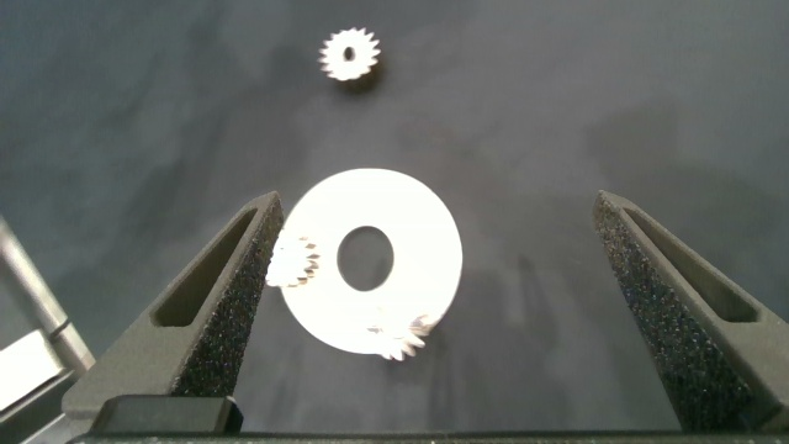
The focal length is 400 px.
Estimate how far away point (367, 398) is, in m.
0.291
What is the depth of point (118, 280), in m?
0.346
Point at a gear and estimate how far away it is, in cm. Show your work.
Pixel: (349, 53)
Opposite edges: (319, 59), (379, 50)
Apparent size = √((379 - 319)² + (59 - 50)²) = 61 px
True size ≈ 4.7 cm
Distance from the camera = focal length · true size / apparent size = 400 · 4.7 / 61 = 30.8 cm
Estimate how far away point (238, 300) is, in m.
0.092
